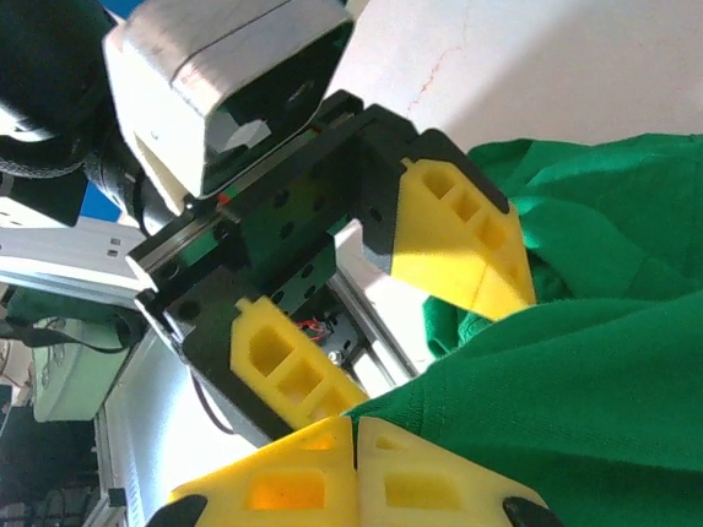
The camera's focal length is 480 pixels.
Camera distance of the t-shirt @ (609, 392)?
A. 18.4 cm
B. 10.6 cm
B. 10.6 cm
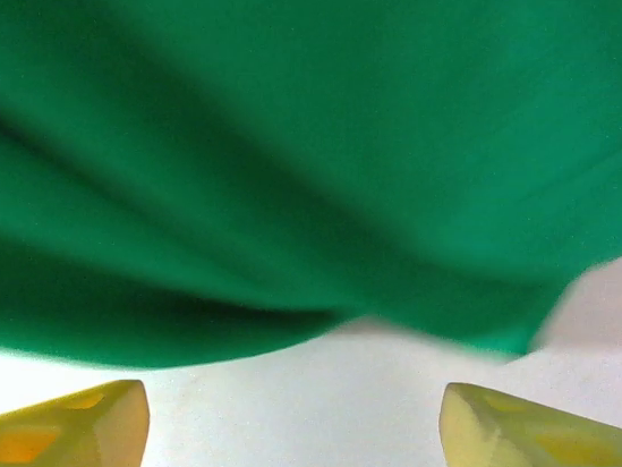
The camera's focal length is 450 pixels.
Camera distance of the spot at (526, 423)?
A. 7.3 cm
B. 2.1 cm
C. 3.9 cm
A. 7.3 cm
